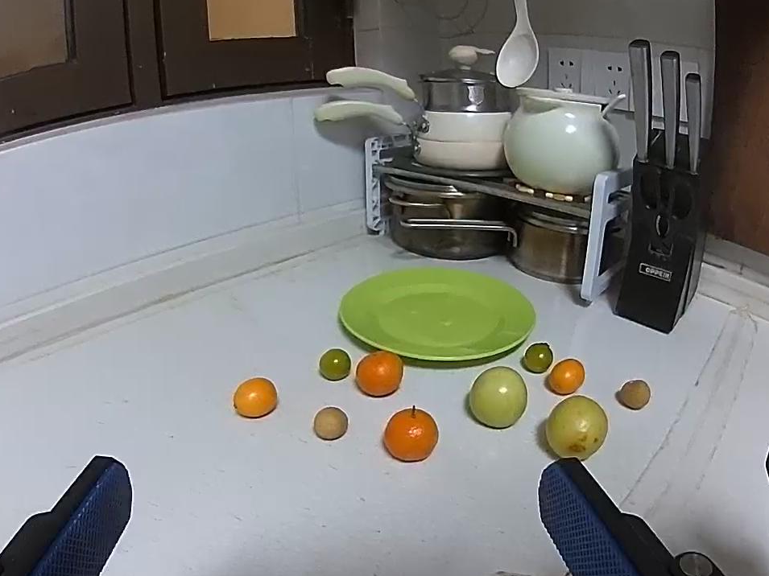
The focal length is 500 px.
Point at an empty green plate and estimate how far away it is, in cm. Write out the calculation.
Position in the image: (438, 315)
Edges: (337, 313), (535, 319)
Size in the image = sqrt((535 - 337)**2 + (319 - 313)**2) = 198 px
Actual size ~ 21.8 cm
Depth = focal length * actual size / size in the image = 500 * 21.8 / 198 = 55.1 cm
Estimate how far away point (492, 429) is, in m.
0.387
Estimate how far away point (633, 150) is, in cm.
61.6
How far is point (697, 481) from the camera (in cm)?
29.9
